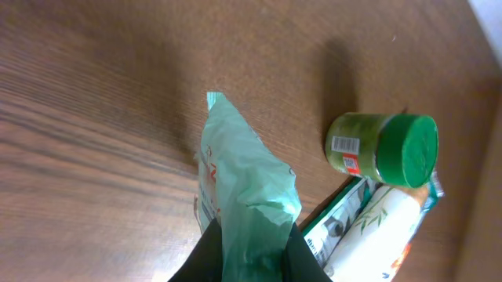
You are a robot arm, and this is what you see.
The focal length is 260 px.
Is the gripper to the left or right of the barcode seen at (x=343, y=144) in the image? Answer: Left
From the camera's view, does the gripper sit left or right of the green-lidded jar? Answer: Left
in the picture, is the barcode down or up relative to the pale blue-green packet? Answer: Up
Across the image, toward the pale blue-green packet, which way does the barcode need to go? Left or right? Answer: Left
